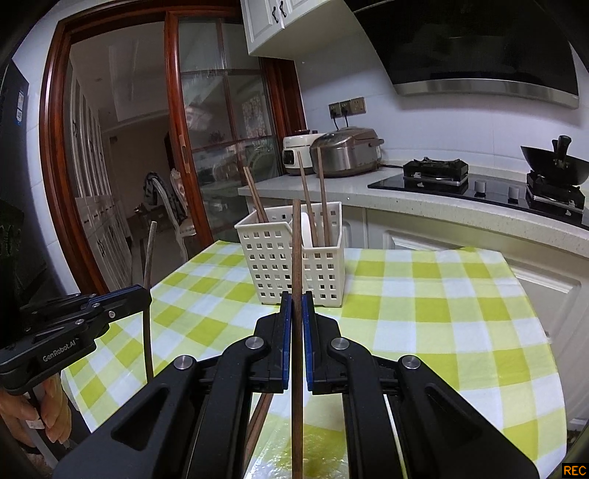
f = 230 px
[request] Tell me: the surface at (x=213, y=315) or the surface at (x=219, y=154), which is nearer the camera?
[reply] The surface at (x=213, y=315)
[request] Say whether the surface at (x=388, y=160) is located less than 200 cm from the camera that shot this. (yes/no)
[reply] Yes
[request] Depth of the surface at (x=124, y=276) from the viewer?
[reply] ~184.5 cm
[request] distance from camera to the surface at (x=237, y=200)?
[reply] ~139.4 cm
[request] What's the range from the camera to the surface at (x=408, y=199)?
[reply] ~50.3 cm
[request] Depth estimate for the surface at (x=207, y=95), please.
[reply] ~107.1 cm
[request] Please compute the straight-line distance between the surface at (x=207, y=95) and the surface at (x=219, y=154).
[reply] ~39.0 cm
